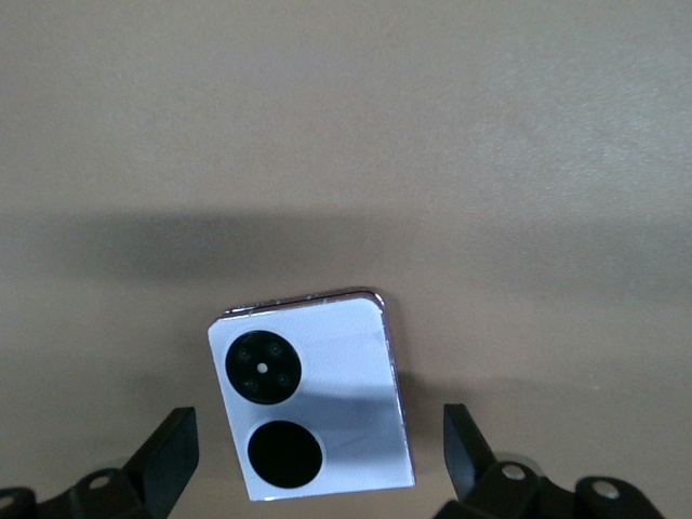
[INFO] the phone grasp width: 70 millimetres
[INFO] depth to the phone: 163 millimetres
